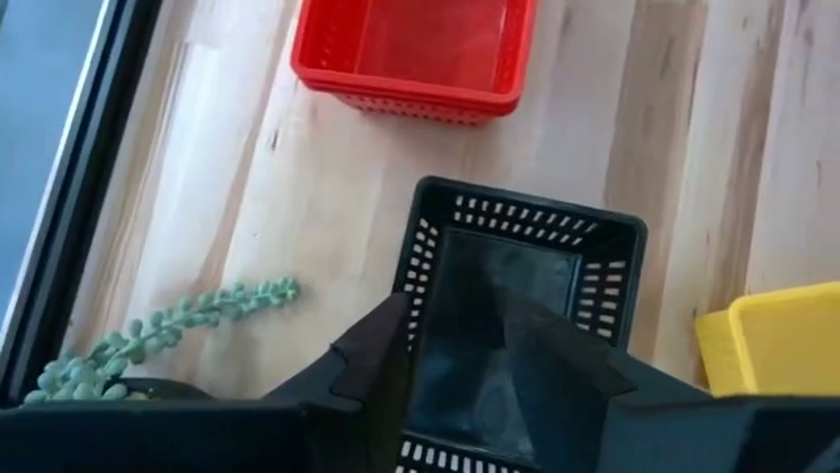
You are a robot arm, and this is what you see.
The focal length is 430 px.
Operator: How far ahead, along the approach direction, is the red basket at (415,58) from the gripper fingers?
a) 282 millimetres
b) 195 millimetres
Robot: b) 195 millimetres
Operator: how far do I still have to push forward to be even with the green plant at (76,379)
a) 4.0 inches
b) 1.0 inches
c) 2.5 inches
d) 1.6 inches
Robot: a) 4.0 inches
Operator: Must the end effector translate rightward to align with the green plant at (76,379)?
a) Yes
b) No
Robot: b) No
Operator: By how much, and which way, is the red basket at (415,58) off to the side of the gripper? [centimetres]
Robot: Left by 1.6 centimetres
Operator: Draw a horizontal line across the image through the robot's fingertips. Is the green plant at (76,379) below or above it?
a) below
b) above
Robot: a) below
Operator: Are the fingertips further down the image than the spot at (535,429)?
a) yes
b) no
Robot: b) no
